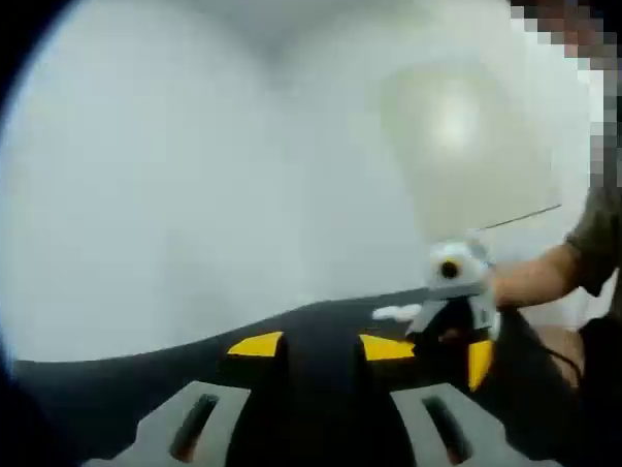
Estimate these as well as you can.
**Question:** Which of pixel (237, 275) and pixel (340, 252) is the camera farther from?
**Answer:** pixel (340, 252)

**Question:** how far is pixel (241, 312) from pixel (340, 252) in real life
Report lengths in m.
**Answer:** ~0.436 m

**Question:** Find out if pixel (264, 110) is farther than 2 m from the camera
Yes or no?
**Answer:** no

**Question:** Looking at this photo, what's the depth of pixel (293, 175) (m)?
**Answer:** ~0.972 m

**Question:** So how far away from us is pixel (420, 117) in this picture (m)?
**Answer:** ~0.673 m

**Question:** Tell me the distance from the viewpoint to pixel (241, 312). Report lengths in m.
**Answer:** ~0.633 m

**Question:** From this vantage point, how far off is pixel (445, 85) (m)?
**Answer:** ~0.603 m

